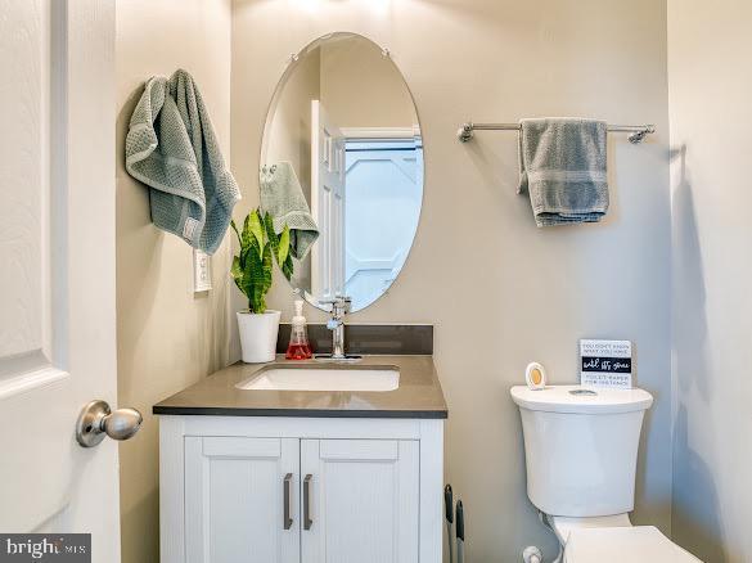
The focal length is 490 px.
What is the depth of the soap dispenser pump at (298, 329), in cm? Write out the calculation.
Endpoints: (299, 298), (299, 360)
True span ≈ 20.1 cm
Span in the image = 360 - 298 = 62 px
Depth = focal length × true span / span in the image = 490 × 20.1 / 62 = 158.9 cm
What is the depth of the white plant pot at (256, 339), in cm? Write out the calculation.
Endpoints: (265, 310), (265, 362)
True span ≈ 16.6 cm
Span in the image = 362 - 310 = 52 px
Depth = focal length × true span / span in the image = 490 × 16.6 / 52 = 156.4 cm
